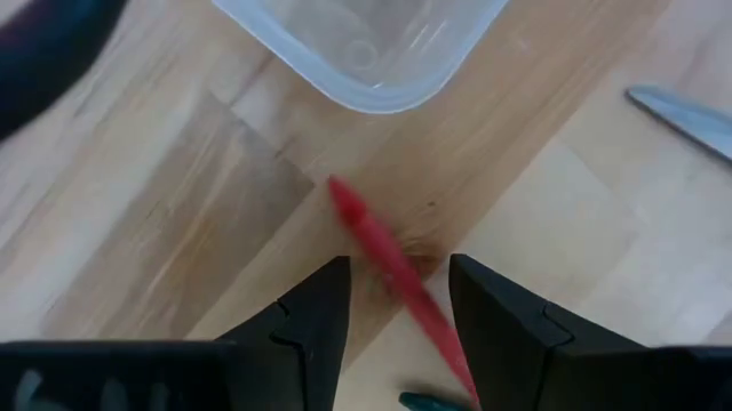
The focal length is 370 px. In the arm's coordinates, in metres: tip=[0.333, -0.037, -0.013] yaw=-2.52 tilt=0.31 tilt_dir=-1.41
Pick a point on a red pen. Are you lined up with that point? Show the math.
Red pen: at (395, 275)
Where the gripper would land: (402, 273)
Offset right in the picture ≈ -0.003 m
Offset up in the picture ≈ 0.001 m
Picture right, in the arm's axes = (cos(yaw), sin(yaw)) = (cos(-2.52), sin(-2.52)) = (-0.813, -0.582)
Picture up, in the arm's axes = (-sin(yaw), cos(yaw)) = (0.582, -0.813)
Move = offset right * picture right + offset up * picture up = -0.003 * (-0.813, -0.582) + 0.001 * (0.582, -0.813) = (0.003, 0.001) m
Target = tip + move = (0.333, -0.037) + (0.003, 0.001) = (0.336, -0.036) m
Length of the move = sqrt(0.003^2 + 0.001^2) = 0.003 m
Lined up (within 0.02 m)? 0.003 < 0.02, so yes
